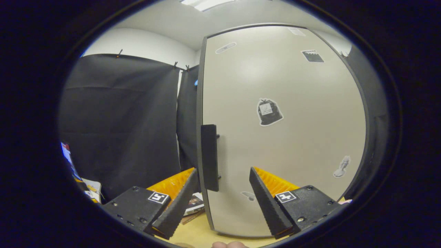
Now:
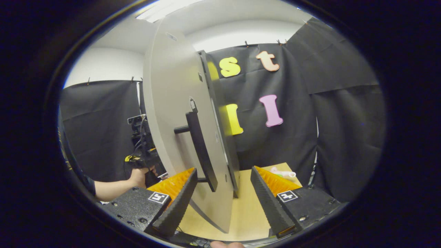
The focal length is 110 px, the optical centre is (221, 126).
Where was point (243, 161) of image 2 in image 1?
hidden
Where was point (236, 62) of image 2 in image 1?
hidden
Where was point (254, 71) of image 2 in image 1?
hidden
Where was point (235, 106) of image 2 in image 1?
hidden
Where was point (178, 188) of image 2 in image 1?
on the gripper
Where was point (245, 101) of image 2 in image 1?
hidden
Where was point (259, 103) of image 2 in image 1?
hidden
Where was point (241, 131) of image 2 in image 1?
hidden
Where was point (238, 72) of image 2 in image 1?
hidden
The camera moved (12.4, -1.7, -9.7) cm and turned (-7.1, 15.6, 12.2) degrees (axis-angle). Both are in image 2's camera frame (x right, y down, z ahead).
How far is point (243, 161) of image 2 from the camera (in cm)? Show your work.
Match in image 1: hidden, so can't triangulate
Estimated depth ≈ 103.1 cm
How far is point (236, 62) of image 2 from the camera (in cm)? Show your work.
Match in image 1: hidden, so can't triangulate
Estimated depth ≈ 93.5 cm
